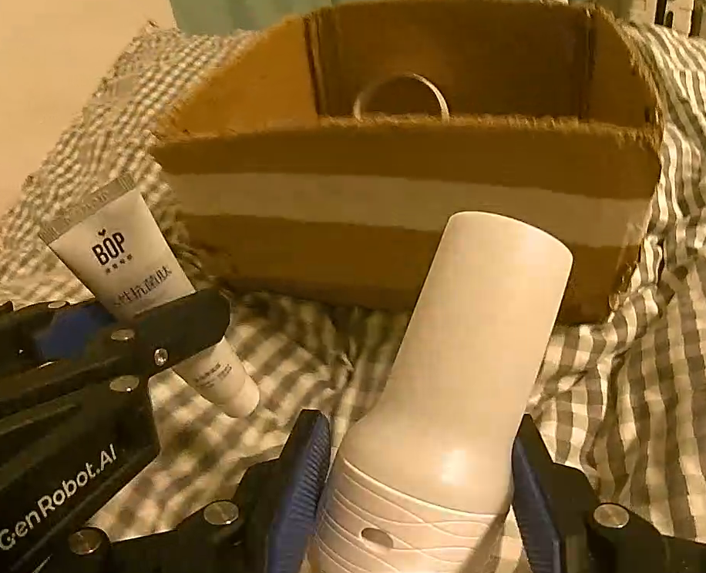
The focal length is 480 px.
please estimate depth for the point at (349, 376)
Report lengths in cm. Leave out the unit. 30.5
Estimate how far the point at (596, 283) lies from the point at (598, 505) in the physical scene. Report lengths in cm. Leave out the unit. 19.6
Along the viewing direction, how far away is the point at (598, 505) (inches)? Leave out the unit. 2.9
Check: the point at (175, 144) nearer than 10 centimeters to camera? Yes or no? No
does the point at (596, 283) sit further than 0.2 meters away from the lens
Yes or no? Yes
